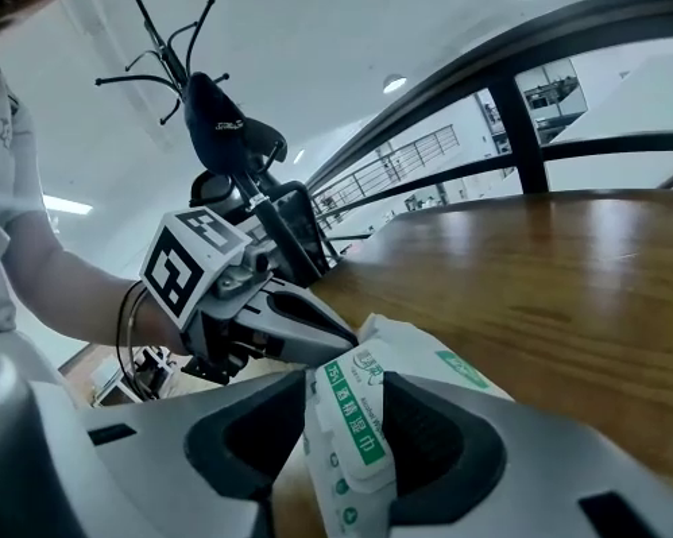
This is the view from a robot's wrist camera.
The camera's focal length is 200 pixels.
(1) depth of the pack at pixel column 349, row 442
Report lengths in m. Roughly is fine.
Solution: 0.1
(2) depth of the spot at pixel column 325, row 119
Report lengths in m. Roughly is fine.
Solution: 3.8
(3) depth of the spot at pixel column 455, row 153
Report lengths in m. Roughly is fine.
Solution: 5.1
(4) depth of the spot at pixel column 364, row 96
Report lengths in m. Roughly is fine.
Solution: 3.8
